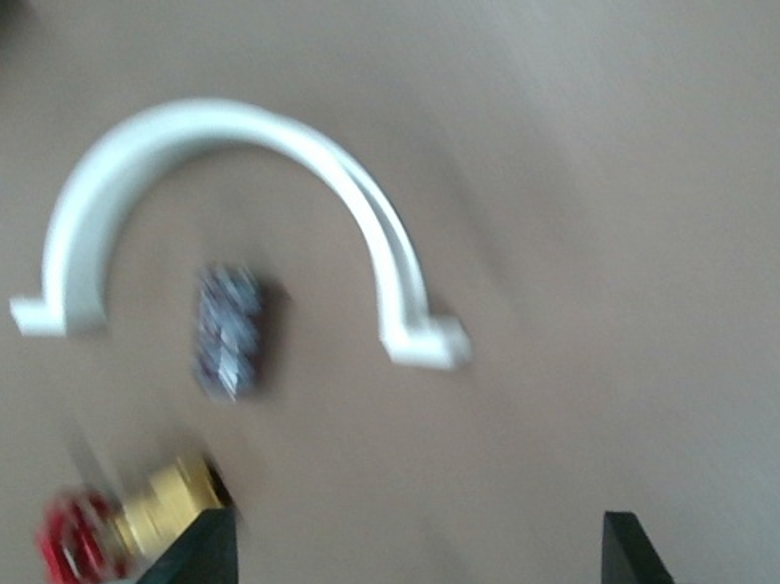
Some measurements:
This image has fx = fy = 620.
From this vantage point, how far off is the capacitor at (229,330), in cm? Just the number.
24.7
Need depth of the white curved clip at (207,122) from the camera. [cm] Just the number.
24.4
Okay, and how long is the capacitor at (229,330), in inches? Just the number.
2.0
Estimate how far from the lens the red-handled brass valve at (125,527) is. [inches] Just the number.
10.7
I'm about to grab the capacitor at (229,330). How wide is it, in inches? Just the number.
1.0
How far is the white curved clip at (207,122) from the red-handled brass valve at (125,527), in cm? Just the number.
17.9
